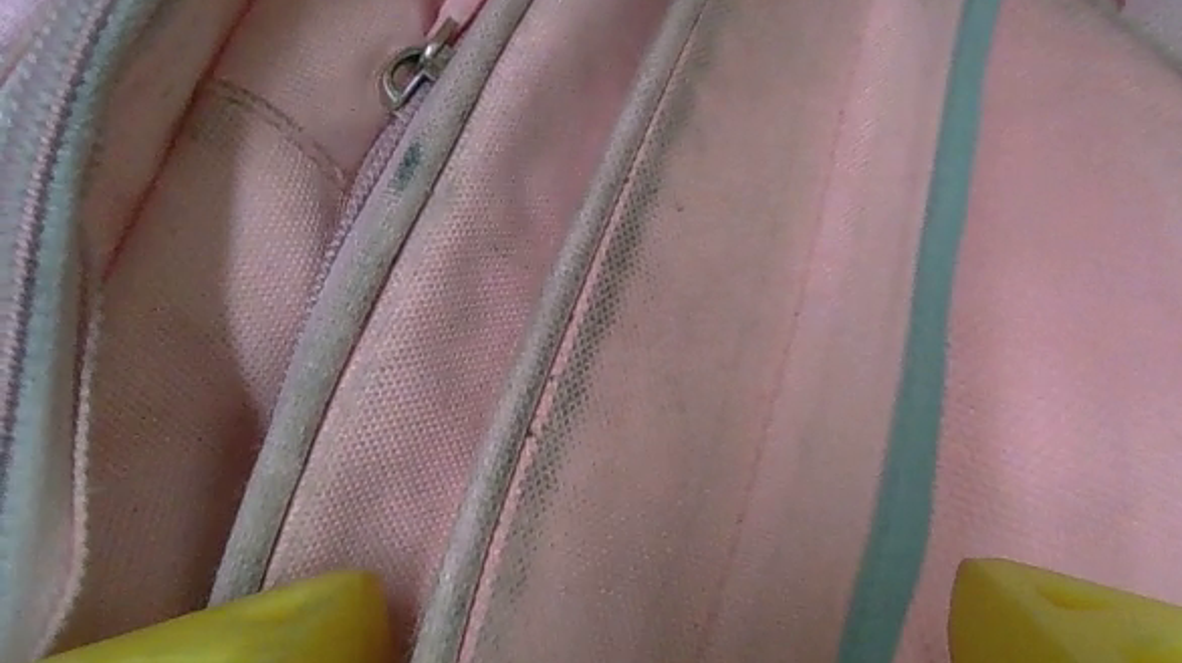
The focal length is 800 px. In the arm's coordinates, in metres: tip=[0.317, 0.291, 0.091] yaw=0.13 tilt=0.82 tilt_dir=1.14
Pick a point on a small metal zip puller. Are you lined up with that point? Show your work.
Small metal zip puller: pixel (414, 73)
Where the gripper would land if lowered straight down: (643, 601)
Gap right in the picture ≈ -0.025 m
Gap up in the picture ≈ 0.076 m
Picture right, in the arm's axes = (cos(yaw), sin(yaw)) = (cos(0.13), sin(0.13)) = (0.992, 0.130)
Picture up, in the arm's axes = (-sin(yaw), cos(yaw)) = (-0.130, 0.992)
Move = gap right × picture right + gap up × picture up = -0.025 × (0.992, 0.130) + 0.076 × (-0.130, 0.992) = (-0.035, 0.072) m
New position = tip + move = (0.317, 0.291) + (-0.035, 0.072) = (0.282, 0.363) m
Length of the move = √((-0.035)² + 0.072²) = 0.080 m
Lined up (within 0.02 m)? 0.080 ≥ 0.02, so no
